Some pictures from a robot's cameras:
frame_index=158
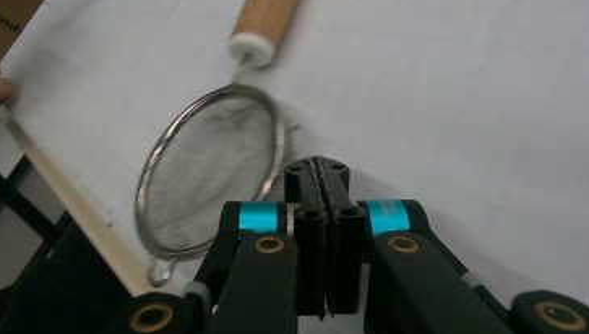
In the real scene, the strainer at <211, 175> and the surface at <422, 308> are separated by 4.1 inches, point to point.
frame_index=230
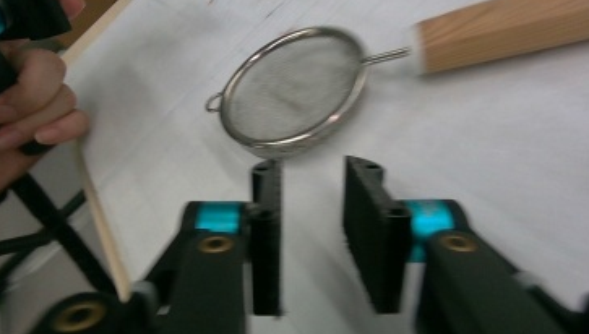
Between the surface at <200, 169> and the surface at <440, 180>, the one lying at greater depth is the surface at <200, 169>.
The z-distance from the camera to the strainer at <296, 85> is 6.8 inches.
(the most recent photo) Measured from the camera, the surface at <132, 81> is 9.9 inches away.
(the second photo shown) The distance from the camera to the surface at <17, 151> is 8.5 inches.
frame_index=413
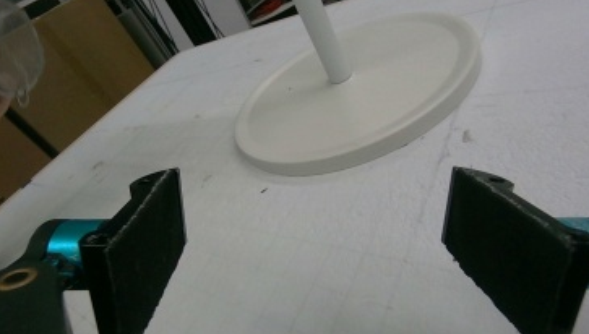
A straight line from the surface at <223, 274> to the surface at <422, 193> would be 4.8 inches long.
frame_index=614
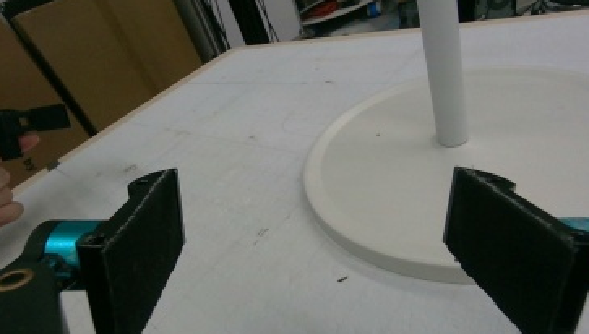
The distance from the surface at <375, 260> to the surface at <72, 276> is 6.0 inches.
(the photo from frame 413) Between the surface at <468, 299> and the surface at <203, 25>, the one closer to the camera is the surface at <468, 299>.
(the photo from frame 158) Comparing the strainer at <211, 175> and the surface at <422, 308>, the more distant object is the strainer at <211, 175>.
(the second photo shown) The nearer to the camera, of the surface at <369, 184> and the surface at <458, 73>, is the surface at <369, 184>.
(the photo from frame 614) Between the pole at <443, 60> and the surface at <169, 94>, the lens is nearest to the pole at <443, 60>.
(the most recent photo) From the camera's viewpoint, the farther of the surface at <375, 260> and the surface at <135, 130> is the surface at <135, 130>.
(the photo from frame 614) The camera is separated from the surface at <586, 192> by 6.7 inches.
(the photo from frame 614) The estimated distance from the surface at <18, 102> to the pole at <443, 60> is 74.9 inches.
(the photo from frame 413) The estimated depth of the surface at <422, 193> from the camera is 7.4 inches.
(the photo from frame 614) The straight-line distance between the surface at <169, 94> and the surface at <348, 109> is 15.2 inches.
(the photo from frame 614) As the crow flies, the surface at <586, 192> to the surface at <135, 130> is 19.7 inches.
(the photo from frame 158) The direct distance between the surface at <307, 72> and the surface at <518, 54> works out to 2.8 inches.
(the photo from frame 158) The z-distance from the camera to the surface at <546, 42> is 4.0 inches.
